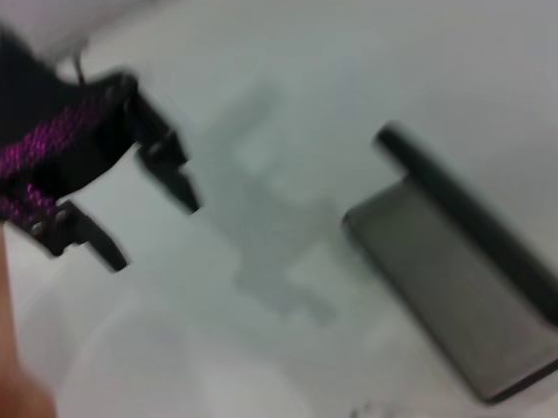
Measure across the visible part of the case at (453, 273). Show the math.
True size: about 16.8 cm
Endpoints: (375, 195), (551, 371)
Size in the image = sqrt((551 - 375)^2 + (371 - 195)^2) = 249 px
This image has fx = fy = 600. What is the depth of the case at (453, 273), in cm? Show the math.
Distance from the camera = focal length * true size / size in the image = 600 * 16.8 / 249 = 40.5 cm
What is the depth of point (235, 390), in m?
0.398
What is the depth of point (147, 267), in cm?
47.6
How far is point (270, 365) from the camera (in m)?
0.400
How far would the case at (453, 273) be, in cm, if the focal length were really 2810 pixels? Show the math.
Distance from the camera = focal length * true size / size in the image = 2810 * 16.8 / 249 = 189.6 cm
